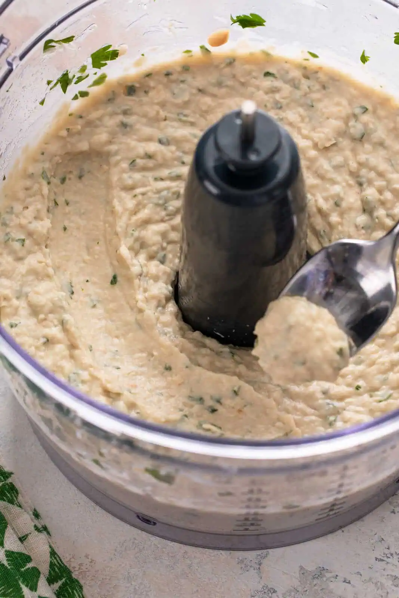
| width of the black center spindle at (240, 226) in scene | 4.4 cm. |
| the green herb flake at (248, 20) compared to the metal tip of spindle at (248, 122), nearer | The metal tip of spindle. |
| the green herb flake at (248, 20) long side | 1.6 cm. |
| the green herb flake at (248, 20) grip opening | 0.7 cm. |
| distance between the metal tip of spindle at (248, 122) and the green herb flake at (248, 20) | 17.0 cm. |
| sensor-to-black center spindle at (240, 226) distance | 39.0 cm. |
